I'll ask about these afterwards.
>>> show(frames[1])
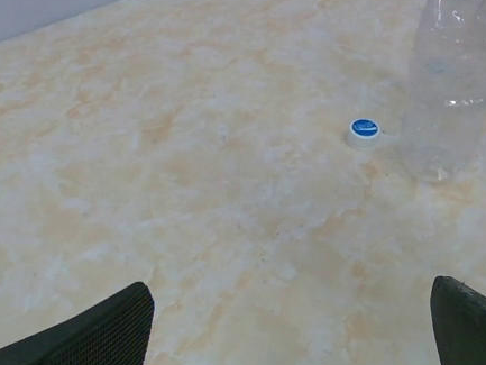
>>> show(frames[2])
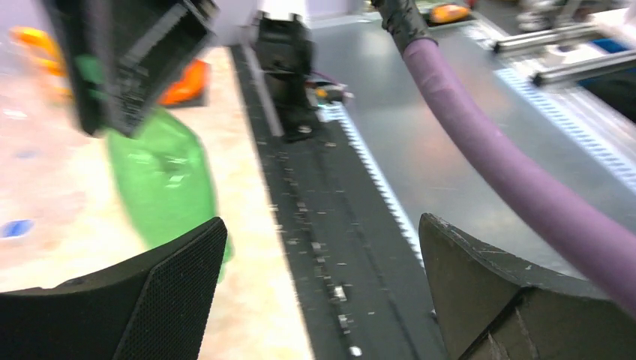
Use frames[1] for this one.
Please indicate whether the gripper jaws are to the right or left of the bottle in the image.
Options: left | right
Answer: left
